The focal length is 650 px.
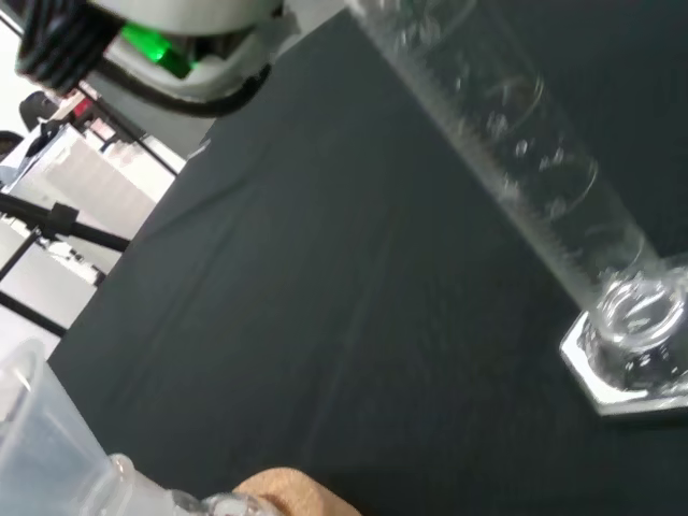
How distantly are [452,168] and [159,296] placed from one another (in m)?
0.330

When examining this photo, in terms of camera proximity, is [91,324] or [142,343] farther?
[91,324]

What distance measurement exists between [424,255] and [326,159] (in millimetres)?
219

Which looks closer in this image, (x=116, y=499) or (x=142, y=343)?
(x=116, y=499)

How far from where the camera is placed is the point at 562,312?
25.4 cm

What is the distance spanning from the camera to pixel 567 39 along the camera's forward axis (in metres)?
0.398

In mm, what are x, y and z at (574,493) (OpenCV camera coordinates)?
(70, 72, 204)

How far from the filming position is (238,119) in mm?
863

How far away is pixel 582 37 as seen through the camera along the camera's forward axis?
385mm

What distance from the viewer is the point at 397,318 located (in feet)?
1.069

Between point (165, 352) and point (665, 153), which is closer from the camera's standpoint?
point (665, 153)

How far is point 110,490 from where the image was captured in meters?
0.196

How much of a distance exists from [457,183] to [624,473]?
0.206 metres

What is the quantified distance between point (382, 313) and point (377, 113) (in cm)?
24.2

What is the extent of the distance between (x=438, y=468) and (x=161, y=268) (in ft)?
1.544

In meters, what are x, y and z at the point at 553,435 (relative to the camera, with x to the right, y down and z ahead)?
(0.069, 0.060, 0.222)

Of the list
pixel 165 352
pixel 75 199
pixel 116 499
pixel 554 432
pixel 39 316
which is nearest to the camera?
pixel 116 499

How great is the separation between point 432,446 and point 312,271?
189 mm

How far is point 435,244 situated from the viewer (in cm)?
34.6

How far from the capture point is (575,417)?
0.724 ft

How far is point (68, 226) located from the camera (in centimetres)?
81.6

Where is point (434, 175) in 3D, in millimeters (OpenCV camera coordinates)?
(53, -50, 397)

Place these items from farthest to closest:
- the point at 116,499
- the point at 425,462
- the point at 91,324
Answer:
the point at 91,324
the point at 425,462
the point at 116,499
